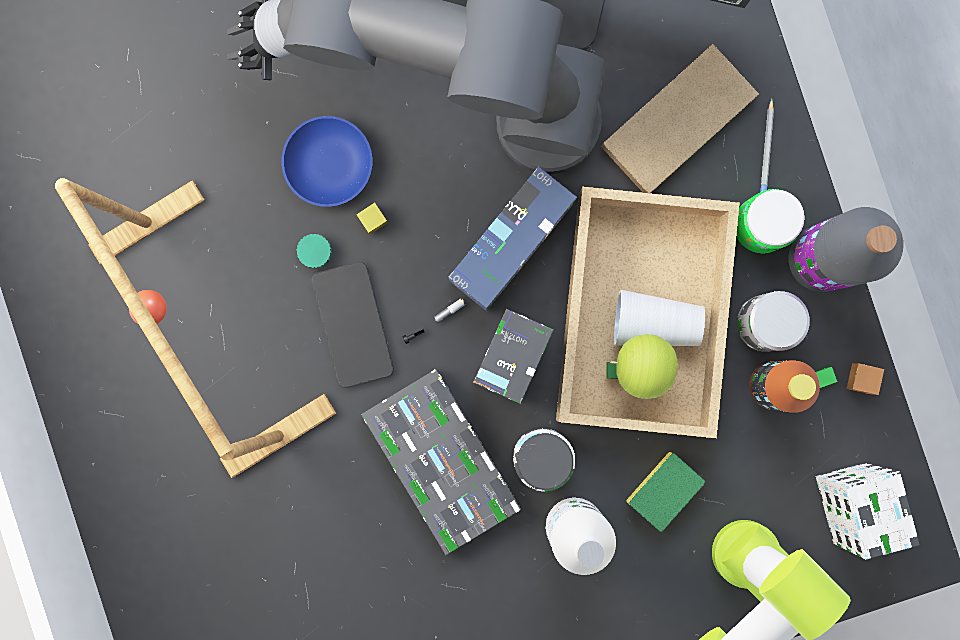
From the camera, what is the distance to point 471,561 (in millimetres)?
2019

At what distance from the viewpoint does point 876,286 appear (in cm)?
272.4

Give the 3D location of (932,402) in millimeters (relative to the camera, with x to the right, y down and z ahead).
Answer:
(797, 145, 2717)

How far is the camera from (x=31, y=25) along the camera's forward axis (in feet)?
6.698

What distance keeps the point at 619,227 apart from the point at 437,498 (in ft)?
1.400

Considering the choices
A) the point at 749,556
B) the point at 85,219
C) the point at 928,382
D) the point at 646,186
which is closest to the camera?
the point at 85,219

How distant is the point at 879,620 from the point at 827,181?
1006mm

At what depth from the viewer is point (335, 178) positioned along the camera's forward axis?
2031 millimetres

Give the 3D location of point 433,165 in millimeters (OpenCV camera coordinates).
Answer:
(-61, -204, 2035)

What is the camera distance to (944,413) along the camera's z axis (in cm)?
271.7

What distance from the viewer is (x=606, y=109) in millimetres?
2037

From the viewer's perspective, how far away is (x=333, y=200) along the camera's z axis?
2.017 metres

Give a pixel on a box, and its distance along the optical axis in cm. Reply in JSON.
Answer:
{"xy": [441, 461], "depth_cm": 199.1}

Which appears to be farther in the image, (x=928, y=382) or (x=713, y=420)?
(x=928, y=382)

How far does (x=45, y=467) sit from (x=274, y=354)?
1.062 feet

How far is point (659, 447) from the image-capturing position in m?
2.023

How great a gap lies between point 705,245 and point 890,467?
0.378 m

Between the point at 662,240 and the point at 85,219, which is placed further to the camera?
the point at 662,240
